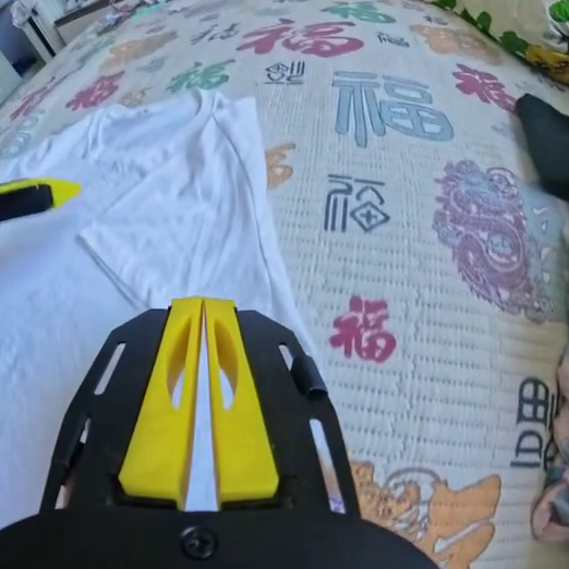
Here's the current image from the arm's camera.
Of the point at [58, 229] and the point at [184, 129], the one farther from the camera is the point at [184, 129].
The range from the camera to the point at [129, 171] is 31cm.
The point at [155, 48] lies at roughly 52cm from the camera.
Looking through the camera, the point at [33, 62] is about 176cm away.
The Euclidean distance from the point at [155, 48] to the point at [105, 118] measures 30cm.
